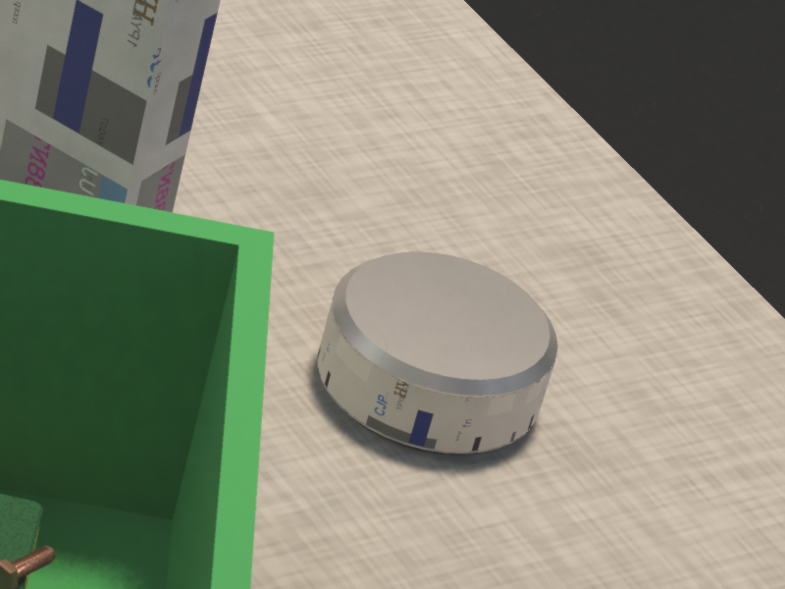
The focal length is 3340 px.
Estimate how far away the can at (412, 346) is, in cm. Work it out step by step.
True span ≈ 8.4 cm
Endpoints: (325, 323), (548, 383)
Span in pixels = √((548 − 325)² + (383 − 323)²) = 231 px
Distance = focal length × true span / span in pixels = 3340 × 8.4 / 231 = 121.5 cm
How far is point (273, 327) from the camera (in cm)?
125.2
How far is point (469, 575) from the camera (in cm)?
115.9
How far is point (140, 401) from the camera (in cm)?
111.4
